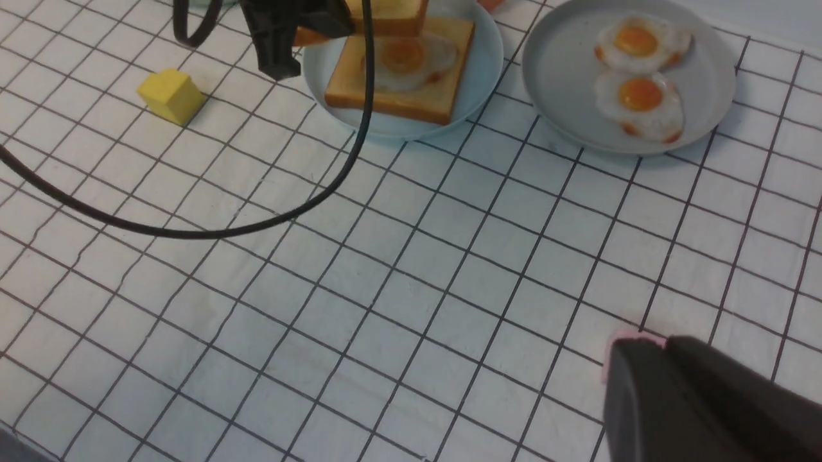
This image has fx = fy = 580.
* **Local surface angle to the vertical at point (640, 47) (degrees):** 87°
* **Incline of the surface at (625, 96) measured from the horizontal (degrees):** 10°
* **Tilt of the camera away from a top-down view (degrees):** 26°
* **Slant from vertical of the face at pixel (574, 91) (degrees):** 89°
